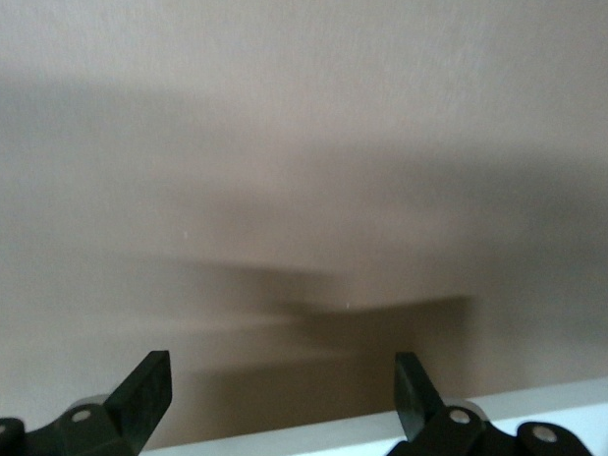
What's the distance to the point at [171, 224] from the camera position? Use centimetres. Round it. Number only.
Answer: 20
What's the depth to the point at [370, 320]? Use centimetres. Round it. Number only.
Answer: 22
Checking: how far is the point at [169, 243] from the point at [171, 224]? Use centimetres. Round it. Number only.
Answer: 1
